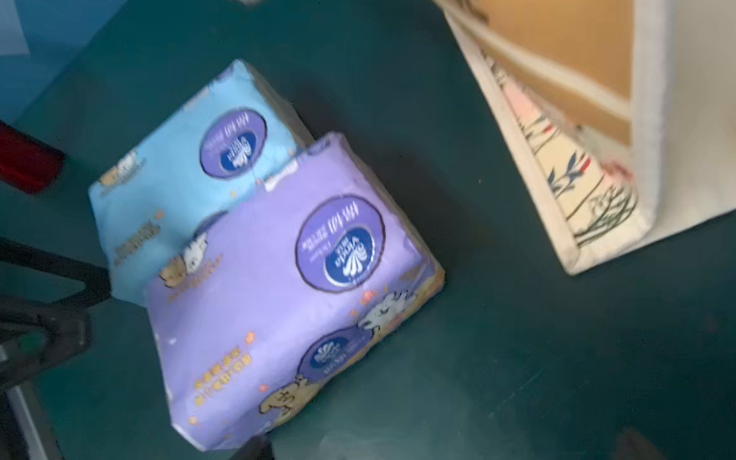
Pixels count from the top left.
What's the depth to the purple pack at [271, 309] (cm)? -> 21.3 centimetres
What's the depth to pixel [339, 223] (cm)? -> 21.7 centimetres
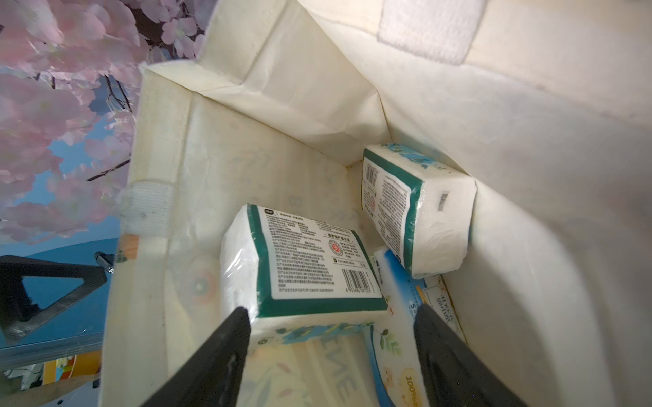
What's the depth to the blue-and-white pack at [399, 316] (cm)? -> 21.2 centimetres
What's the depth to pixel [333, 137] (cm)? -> 25.7 centimetres
